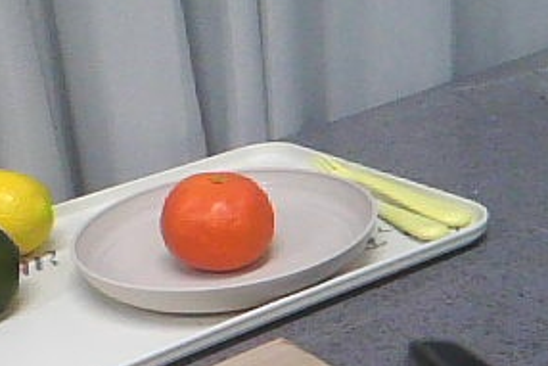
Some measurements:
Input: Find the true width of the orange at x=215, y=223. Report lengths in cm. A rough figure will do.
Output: About 7 centimetres
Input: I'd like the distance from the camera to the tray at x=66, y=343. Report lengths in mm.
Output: About 537 millimetres
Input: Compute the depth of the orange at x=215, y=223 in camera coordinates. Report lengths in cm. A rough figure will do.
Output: About 56 centimetres
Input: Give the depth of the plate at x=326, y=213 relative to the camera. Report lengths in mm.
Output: About 639 millimetres
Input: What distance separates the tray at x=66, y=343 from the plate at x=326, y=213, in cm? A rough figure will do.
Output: About 21 centimetres
